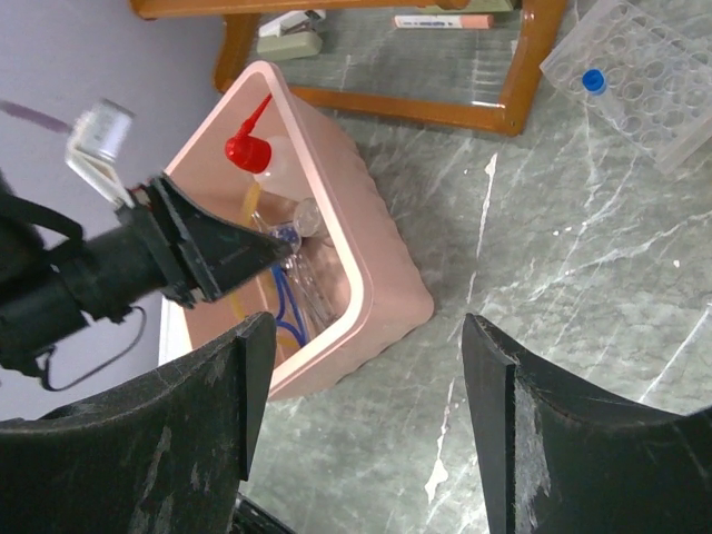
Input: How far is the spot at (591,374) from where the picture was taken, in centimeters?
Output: 36.6 centimeters
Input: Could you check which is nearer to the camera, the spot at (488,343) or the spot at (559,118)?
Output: the spot at (488,343)
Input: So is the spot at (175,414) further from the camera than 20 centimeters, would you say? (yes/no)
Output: no
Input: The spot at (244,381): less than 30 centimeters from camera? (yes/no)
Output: yes
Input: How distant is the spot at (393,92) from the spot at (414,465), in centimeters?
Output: 39.4 centimeters
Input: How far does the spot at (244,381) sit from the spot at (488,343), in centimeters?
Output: 5.9 centimeters
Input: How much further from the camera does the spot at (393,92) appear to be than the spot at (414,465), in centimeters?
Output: 8.4 centimeters
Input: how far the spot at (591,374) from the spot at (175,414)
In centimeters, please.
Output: 36.0 centimeters
